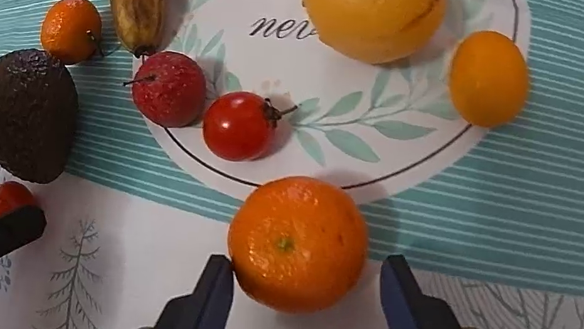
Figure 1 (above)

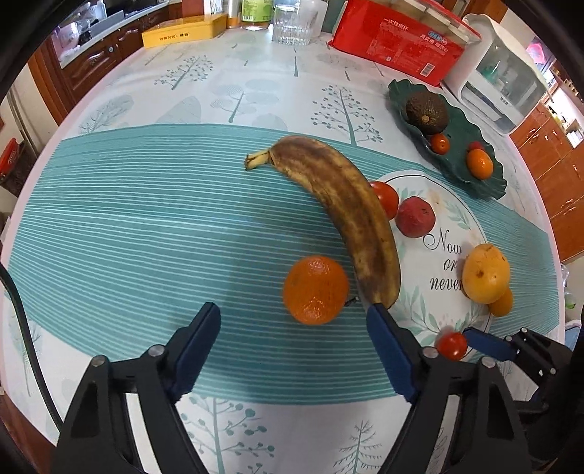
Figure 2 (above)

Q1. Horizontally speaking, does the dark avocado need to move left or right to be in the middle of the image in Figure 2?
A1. left

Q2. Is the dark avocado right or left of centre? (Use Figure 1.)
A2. left

